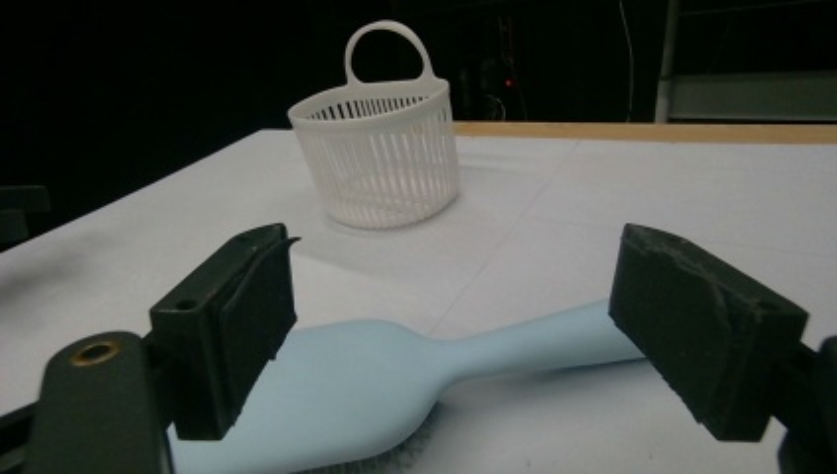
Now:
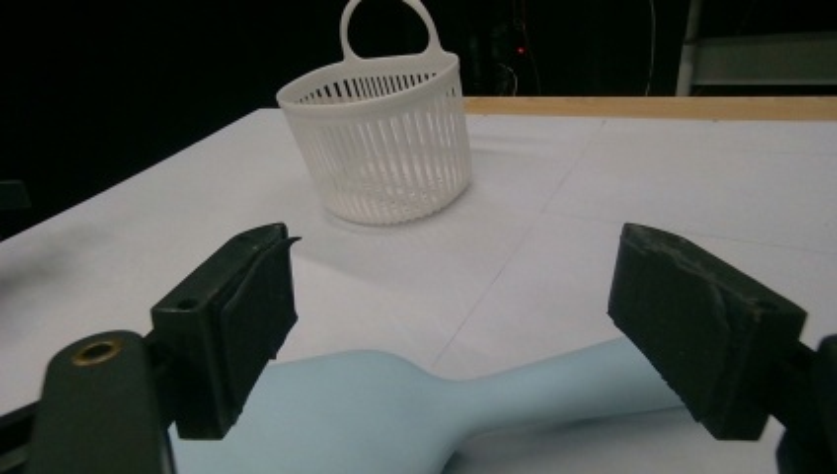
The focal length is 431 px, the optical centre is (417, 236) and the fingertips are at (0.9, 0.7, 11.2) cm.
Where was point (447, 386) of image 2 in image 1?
[437, 344]
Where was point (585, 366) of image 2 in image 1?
[556, 325]
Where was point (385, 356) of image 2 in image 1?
[386, 324]
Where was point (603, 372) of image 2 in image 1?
[571, 330]
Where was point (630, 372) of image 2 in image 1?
[595, 330]
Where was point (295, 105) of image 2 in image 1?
[306, 120]
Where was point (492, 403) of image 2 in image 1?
[476, 354]
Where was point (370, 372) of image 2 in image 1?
[372, 334]
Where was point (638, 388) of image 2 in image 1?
[606, 342]
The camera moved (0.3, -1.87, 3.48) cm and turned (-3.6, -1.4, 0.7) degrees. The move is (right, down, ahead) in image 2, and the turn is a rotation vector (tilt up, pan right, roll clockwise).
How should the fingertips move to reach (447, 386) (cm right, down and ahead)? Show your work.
Same point in image 1: (437, 344)
Lens distortion: small
Without the rotation = (437, 344) rotated by (3.6, 1.4, -0.7) degrees = (448, 315)
Shift in y = 315 - 386 = -71 px
Pixels from centre = 315 - 236 = 79 px
Depth = (focal length · move down - pixels from centre · move ahead) / shift = (431 · (-1.87) - 79 · 3.48) / (-71) = (-805.97 - 274.92) / (-71) = -1080.89 / (-71) = 15.2 cm
Right of the camera = (x - centre x) · depth / focal length = (447 - 417) · 15.2 / 431 = 1.1 cm
Down from the camera = (y - centre y) · depth / focal length = (386 - 236) · 15.2 / 431 = 5.3 cm
Offset = (right, down, depth) - fingertips = (1.1, 5.3, 15.2) - (0.9, 0.7, 11.2) = (0.2, 4.6, 4.0) cm
If I closed now, would that point be between the fingertips? no
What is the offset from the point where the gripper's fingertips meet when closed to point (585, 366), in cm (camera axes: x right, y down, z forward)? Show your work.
Same point in image 1: (556, 325)
Lens distortion: small
Without the rotation = (556, 325) rotated by (3.6, 1.4, -0.7) degrees = (567, 296)
Shift in y = 296 - 366 = -70 px
Pixels from centre = 296 - 236 = 60 px
Depth = (focal length · move down - pixels from centre · move ahead) / shift = (431 · (-1.87) - 60 · 3.48) / (-70) = (-805.97 - 208.8) / (-70) = -1014.77 / (-70) = 14.5 cm
Right of the camera = (x - centre x) · depth / focal length = (585 - 417) · 14.5 / 431 = 5.7 cm
Down from the camera = (y - centre y) · depth / focal length = (366 - 236) · 14.5 / 431 = 4.4 cm
Offset = (right, down, depth) - fingertips = (5.7, 4.4, 14.5) - (0.9, 0.7, 11.2) = (4.8, 3.7, 3.3) cm
If I closed now, would that point be between the fingertips? no
